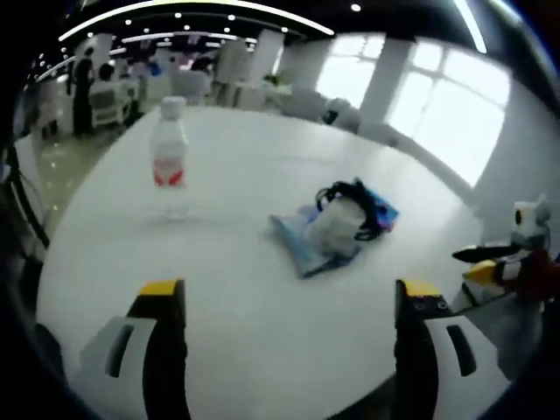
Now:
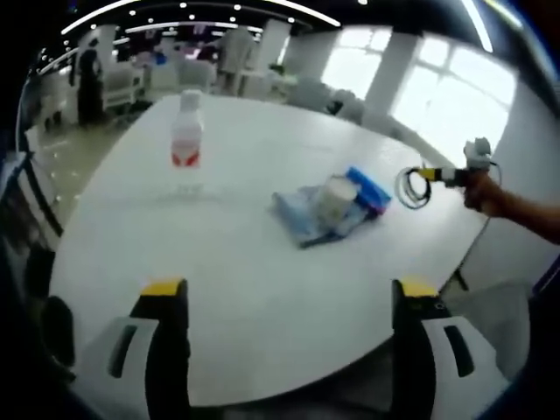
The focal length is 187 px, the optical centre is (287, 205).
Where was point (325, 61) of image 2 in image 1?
[320, 71]
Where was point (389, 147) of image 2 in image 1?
[388, 157]
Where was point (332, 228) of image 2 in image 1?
[336, 254]
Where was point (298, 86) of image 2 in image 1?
[293, 96]
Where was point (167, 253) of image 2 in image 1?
hidden
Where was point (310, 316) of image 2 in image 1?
[315, 355]
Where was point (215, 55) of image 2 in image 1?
[210, 66]
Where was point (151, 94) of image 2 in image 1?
[146, 105]
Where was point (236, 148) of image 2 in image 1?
[228, 163]
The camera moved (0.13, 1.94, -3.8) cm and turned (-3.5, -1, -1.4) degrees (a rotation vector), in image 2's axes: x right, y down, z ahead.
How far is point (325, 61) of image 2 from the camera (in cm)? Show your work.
In image 1: (320, 71)
Lens distortion: too large to triangulate
Depth by eye: about 342.9 cm
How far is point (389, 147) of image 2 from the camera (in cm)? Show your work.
In image 1: (388, 157)
Lens distortion: too large to triangulate
Depth by eye: about 116.1 cm
